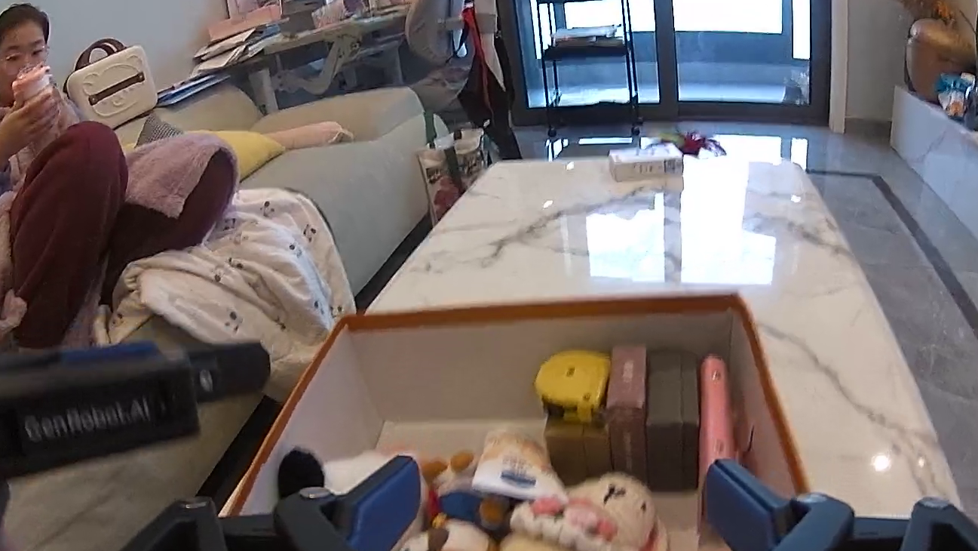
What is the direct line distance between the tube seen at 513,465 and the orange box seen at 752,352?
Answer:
16.9 centimetres
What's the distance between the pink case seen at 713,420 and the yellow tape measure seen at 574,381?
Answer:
9.5 centimetres
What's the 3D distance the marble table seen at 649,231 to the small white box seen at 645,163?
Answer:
21.3 centimetres
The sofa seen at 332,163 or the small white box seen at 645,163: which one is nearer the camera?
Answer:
the small white box
